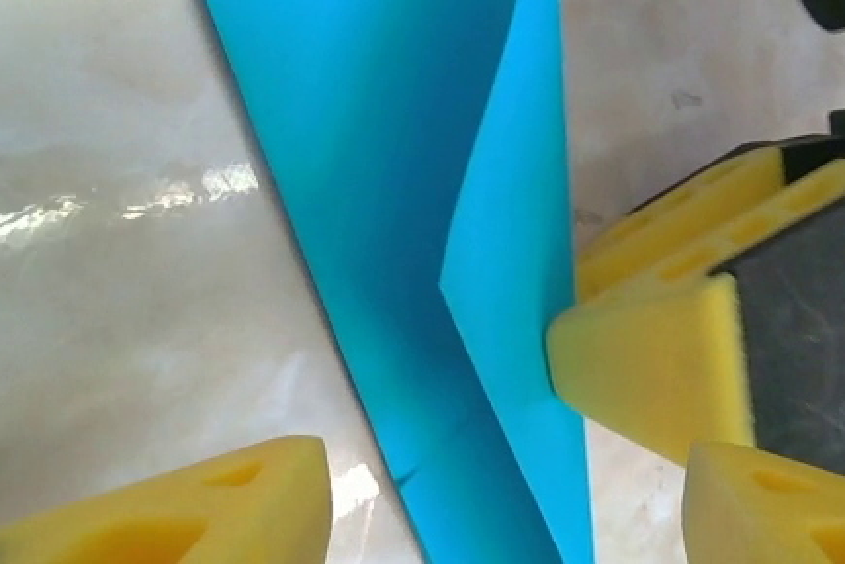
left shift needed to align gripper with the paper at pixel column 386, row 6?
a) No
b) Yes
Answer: b) Yes
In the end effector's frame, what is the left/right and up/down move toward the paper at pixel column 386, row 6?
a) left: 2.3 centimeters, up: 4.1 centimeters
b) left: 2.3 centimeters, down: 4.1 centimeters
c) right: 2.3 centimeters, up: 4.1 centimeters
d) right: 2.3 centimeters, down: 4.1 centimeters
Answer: a) left: 2.3 centimeters, up: 4.1 centimeters
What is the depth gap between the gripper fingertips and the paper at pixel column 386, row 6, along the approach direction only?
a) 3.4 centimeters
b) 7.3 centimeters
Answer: b) 7.3 centimeters
